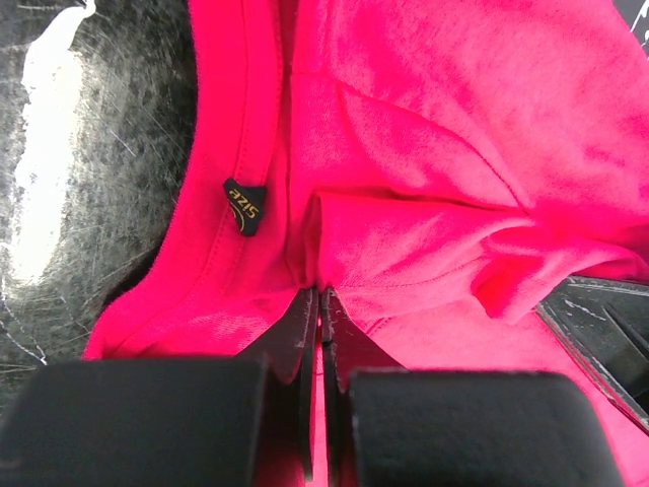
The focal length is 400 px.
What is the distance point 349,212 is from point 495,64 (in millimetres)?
75

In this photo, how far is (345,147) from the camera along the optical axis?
133 millimetres

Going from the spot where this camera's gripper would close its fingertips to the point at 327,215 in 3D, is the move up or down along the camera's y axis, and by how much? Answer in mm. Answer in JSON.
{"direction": "up", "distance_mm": 30}

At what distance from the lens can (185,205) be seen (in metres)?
0.12

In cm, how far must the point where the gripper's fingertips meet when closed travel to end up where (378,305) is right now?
2.7

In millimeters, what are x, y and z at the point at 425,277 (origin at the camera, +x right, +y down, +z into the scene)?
(40, 12, 161)

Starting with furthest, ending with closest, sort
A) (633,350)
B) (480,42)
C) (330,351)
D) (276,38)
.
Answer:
1. (633,350)
2. (480,42)
3. (276,38)
4. (330,351)

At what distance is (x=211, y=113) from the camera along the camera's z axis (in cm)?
11.5

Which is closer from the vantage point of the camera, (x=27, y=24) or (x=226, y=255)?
(x=27, y=24)

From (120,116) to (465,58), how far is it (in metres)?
0.11

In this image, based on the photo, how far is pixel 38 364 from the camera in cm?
13.1

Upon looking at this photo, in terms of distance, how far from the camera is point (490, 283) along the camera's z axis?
17.2cm

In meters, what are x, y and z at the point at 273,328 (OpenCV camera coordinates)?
(-0.014, 0.021, 0.102)

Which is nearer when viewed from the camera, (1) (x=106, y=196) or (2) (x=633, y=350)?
(1) (x=106, y=196)

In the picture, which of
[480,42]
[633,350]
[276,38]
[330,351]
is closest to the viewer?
[330,351]

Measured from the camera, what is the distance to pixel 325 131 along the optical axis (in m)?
0.13

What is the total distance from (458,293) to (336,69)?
110 mm

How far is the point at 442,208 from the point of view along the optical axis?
5.88 inches

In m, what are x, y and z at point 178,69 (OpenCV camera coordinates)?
(-0.040, -0.048, 0.106)

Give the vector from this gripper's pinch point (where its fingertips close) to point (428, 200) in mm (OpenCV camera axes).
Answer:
(41, -37, 3)

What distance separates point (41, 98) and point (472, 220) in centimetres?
14.1

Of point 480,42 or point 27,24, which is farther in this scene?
point 480,42

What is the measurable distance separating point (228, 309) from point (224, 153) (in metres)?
0.06

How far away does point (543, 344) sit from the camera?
0.711 ft

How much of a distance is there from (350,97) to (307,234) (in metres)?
0.05

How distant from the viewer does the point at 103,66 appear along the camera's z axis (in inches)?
3.93

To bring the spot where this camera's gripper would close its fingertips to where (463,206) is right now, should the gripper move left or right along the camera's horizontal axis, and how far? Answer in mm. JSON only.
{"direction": "right", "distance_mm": 56}
